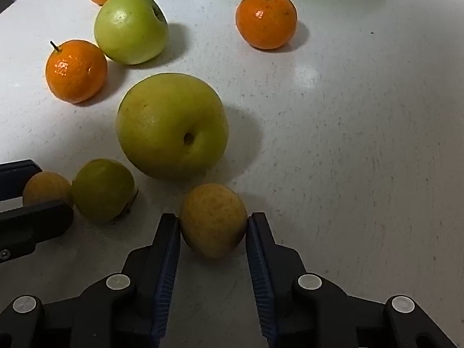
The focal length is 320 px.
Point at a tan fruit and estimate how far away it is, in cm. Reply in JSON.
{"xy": [213, 219], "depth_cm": 11.2}
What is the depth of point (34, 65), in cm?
23.3
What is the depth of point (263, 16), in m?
0.188
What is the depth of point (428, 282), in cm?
11.0
